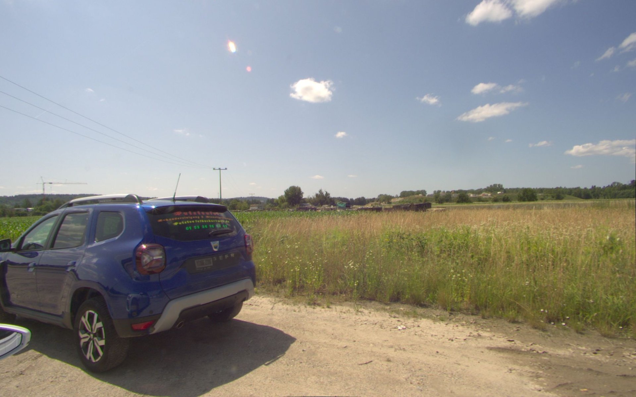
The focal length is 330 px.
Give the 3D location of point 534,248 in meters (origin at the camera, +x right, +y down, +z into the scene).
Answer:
(3.93, 0.77, 5.93)

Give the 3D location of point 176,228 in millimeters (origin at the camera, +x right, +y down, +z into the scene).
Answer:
(-1436, 235, 3287)

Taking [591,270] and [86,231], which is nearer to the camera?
[86,231]

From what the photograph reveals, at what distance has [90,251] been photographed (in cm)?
324

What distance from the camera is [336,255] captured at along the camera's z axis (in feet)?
21.7

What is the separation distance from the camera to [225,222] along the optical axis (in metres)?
3.81

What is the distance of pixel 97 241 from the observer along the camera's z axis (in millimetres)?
3396

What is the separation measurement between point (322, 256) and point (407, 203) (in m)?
53.1

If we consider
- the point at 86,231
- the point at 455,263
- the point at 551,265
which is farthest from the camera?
the point at 455,263

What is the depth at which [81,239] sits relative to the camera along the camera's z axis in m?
3.40

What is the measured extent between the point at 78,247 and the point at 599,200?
1229 inches

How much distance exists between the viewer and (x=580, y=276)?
201 inches

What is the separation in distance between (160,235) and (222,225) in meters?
0.78

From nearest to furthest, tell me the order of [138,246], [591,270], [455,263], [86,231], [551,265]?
[138,246], [86,231], [591,270], [551,265], [455,263]

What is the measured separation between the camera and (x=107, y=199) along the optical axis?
3701 millimetres

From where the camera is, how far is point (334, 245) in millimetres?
7570

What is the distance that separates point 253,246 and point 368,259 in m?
2.74

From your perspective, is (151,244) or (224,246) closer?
(151,244)

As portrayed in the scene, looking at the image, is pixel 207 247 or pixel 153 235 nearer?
pixel 153 235

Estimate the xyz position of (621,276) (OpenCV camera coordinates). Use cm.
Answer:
(428, 98, 458)

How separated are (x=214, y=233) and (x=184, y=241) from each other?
0.35 meters

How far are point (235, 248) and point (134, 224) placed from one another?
1.07 metres

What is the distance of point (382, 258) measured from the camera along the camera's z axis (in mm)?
6101
